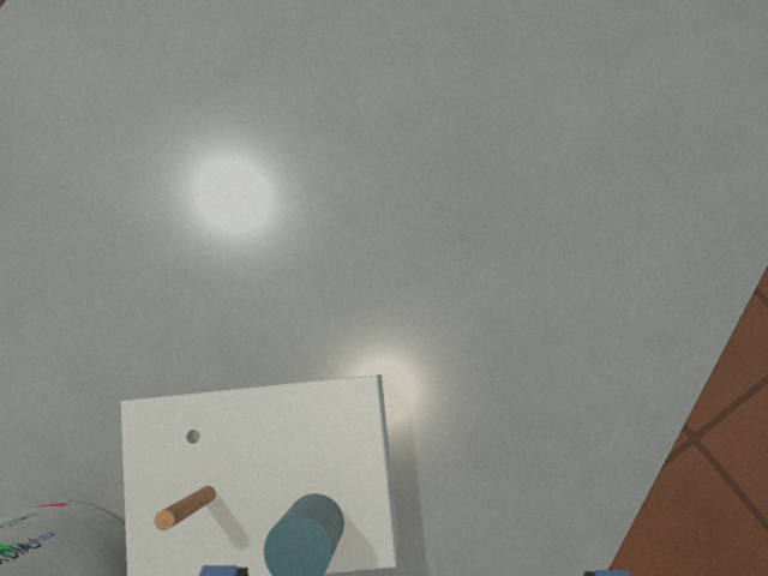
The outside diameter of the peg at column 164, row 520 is 0.6 cm.
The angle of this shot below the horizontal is 82°.
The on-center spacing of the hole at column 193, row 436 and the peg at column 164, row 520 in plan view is 2.1 cm.
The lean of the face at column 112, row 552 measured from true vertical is 0°.
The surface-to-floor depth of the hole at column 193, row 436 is 0.6 cm.
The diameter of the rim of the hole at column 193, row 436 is 0.5 cm.
